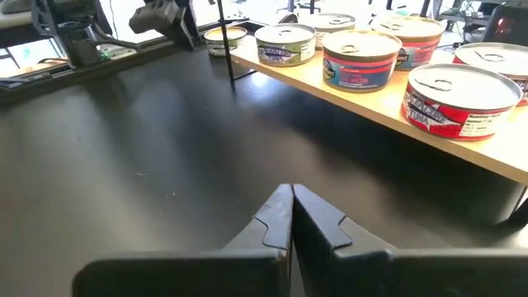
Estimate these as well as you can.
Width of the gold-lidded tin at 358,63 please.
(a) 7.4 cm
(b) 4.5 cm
a

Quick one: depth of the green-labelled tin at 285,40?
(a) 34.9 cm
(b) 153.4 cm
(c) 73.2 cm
a

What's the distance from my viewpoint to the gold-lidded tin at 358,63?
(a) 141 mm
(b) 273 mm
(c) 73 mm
b

